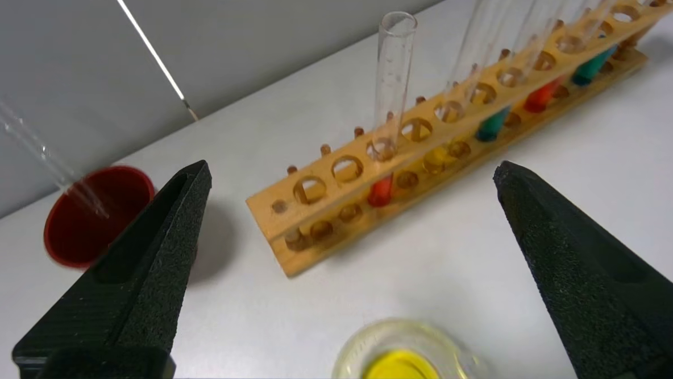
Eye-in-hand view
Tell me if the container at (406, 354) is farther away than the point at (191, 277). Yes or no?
No
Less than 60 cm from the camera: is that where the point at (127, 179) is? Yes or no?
Yes
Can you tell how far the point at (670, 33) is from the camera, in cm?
40.6 cm or so.
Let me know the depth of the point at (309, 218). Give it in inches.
Estimated at 9.6 in.
